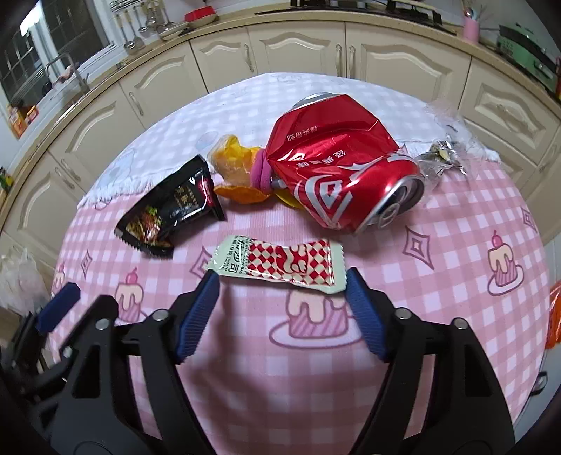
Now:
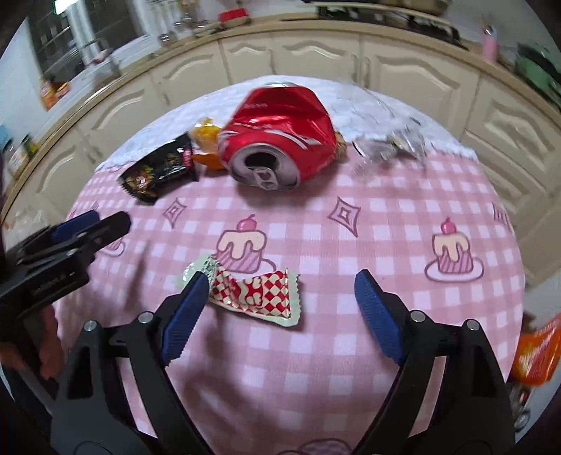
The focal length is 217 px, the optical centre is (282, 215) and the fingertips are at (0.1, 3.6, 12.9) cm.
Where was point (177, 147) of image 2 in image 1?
[188, 176]
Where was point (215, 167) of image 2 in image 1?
[248, 201]
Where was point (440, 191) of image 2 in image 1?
[484, 203]
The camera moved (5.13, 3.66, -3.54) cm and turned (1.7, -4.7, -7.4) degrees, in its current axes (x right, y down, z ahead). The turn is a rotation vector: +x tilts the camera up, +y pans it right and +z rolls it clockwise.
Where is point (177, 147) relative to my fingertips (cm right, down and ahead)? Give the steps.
Match in image 1: (188, 176)
Lens distortion: too large to triangulate
Depth by eye ~ 19.5 cm
Right of the camera ~ -10.7 cm
Down from the camera ~ -7.0 cm
Offset = (right, down, depth) - fingertips = (-10.7, -7.0, 19.5) - (0.1, 3.6, 12.9) = (-10.8, -10.6, 6.6) cm
Would the fingertips close on that exact spot? no
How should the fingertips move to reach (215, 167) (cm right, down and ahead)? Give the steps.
Match in image 1: (248, 201)
Lens distortion: small
Corrected for the turn = (248, 201) rotated by (-1.7, 4.7, 7.4) degrees = (268, 204)
Shift in x = 268 - 215 = 53 px
Pixels from centre = 268 - 282 = -14 px
Depth = (focal length * move right - pixels from centre * move ahead) / shift = (217 * 5.13 - (-14) * (-3.54)) / 53 = (1113.21 - 49.56) / 53 = 1063.65 / 53 = 20.1 cm
Right of the camera ~ -6.5 cm
Down from the camera ~ -4.7 cm
Offset = (right, down, depth) - fingertips = (-6.5, -4.7, 20.1) - (0.1, 3.6, 12.9) = (-6.6, -8.3, 7.2) cm
Would the fingertips close on that exact spot? no
